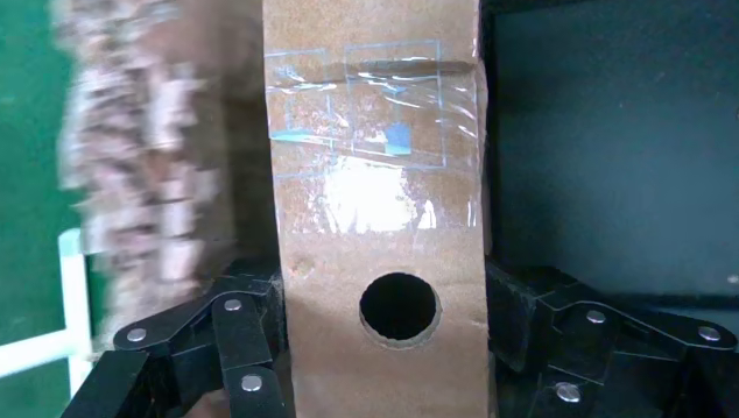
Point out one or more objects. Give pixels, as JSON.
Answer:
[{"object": "cardboard box", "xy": [380, 210]}]

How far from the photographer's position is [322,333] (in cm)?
14.0

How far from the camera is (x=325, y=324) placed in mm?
140

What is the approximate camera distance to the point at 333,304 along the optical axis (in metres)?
0.139

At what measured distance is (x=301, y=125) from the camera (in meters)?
0.137

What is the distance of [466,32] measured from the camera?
0.130 m

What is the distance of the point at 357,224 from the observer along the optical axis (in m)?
0.137
